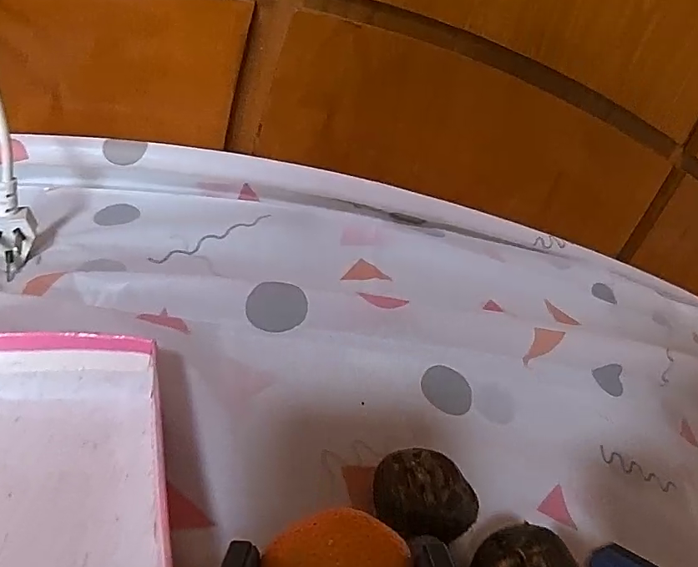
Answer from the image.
Checking: how far is the spot at (660,514) from my camera right now? Answer in cm.
=> 24.4 cm
In this picture, how far from the camera is the spot at (328,471)? Answer in cm.
=> 19.9 cm
Work out how far the spot at (270,308) is from the camera's viewpoint. Answer in cm.
=> 25.3 cm
